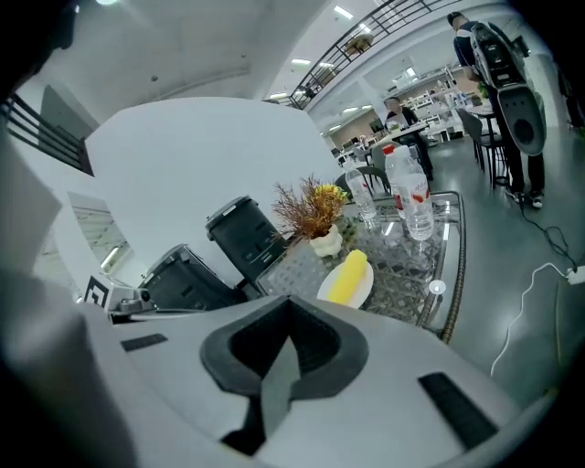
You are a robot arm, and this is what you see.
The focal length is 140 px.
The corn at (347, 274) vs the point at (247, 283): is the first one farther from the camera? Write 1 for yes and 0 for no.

0

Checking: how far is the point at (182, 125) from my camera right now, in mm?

1455 millimeters

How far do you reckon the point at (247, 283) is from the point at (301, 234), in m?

1.897 meters

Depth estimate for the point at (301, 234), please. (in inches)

16.8 inches

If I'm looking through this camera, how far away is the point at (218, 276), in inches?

56.3 inches

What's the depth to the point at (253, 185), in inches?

79.7 inches

